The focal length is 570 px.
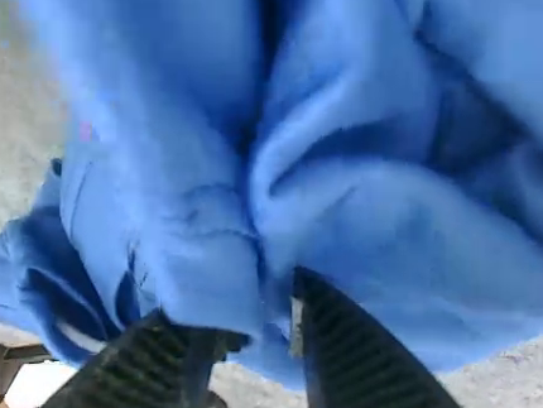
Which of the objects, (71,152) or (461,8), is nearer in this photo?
(461,8)

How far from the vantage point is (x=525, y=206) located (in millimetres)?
122

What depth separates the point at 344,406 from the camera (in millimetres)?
91

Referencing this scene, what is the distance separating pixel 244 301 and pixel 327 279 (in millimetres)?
24

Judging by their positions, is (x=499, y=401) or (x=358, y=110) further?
(x=499, y=401)

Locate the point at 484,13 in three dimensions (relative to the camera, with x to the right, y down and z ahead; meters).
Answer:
(0.039, -0.035, 0.105)

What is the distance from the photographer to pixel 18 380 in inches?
10.24

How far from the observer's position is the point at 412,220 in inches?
4.49

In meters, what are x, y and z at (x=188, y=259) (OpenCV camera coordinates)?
(-0.015, 0.010, 0.107)

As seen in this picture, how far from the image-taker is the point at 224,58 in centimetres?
10.0

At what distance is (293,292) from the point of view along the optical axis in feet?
0.406

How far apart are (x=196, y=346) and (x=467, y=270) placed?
5.7cm

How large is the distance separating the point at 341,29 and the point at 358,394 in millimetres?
61

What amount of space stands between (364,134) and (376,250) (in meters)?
0.026

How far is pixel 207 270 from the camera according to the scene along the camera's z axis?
0.355ft

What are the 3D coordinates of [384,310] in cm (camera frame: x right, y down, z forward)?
(2.6, 2.5, 13.2)

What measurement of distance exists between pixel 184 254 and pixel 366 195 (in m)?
0.037

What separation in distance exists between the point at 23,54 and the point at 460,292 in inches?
4.74

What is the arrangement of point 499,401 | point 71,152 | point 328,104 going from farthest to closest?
point 499,401
point 71,152
point 328,104

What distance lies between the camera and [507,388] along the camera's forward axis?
0.201m

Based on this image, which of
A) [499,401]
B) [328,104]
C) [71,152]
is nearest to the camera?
[328,104]

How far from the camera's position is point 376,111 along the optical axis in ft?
0.347
